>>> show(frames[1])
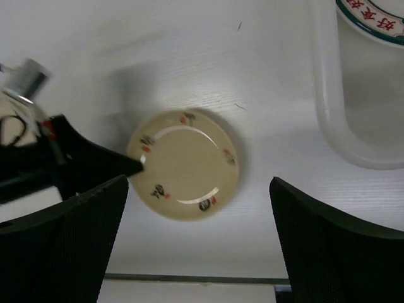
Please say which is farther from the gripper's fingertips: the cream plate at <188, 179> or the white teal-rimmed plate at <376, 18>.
the white teal-rimmed plate
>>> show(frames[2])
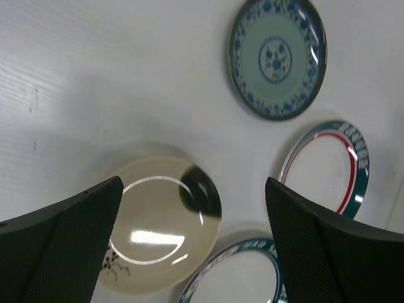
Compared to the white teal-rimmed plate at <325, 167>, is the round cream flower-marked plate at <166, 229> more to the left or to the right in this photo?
left
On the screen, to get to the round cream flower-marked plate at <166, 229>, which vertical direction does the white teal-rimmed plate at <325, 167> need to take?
down
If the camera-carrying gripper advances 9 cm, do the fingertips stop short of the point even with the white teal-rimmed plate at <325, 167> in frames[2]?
yes
